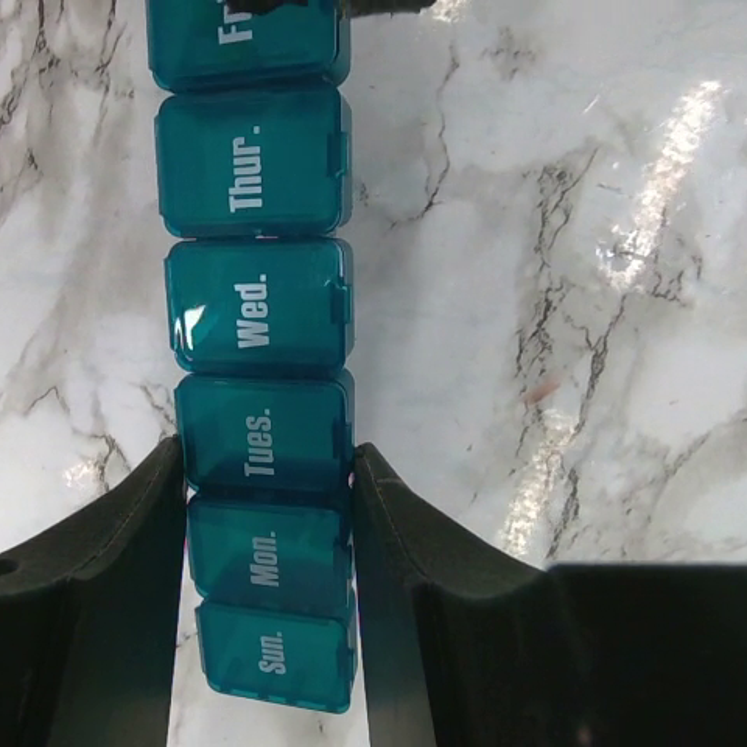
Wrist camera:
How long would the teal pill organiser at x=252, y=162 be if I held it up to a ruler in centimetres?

About 3.8 centimeters.

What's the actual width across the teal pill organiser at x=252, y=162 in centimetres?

About 2.7 centimeters.

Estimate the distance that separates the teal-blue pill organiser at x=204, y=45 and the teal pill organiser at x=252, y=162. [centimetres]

About 2.3 centimeters.

